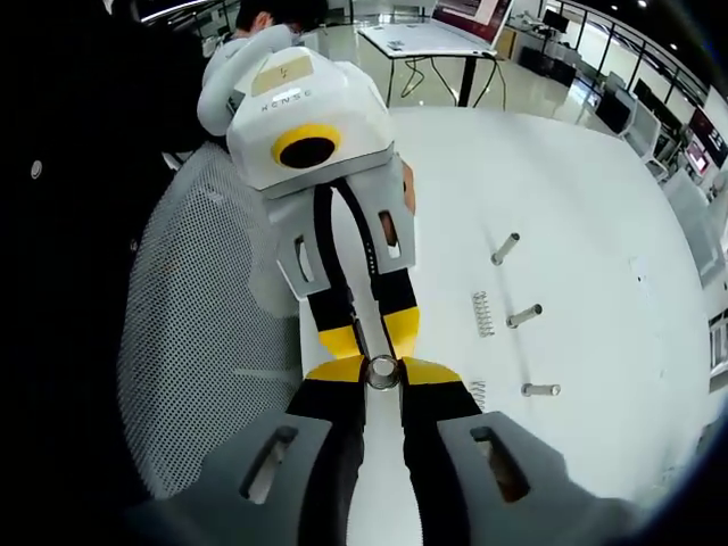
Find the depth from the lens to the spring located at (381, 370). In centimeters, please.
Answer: Maybe 11 centimeters.
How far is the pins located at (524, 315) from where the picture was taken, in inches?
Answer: The pins located at (524, 315) sits about 9 inches away.
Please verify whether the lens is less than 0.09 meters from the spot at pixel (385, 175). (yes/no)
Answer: No
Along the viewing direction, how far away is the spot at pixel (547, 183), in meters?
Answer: Maybe 0.36 meters.
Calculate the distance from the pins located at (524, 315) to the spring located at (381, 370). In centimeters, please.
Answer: They're about 19 centimeters apart.
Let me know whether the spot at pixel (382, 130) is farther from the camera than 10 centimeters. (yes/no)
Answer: No
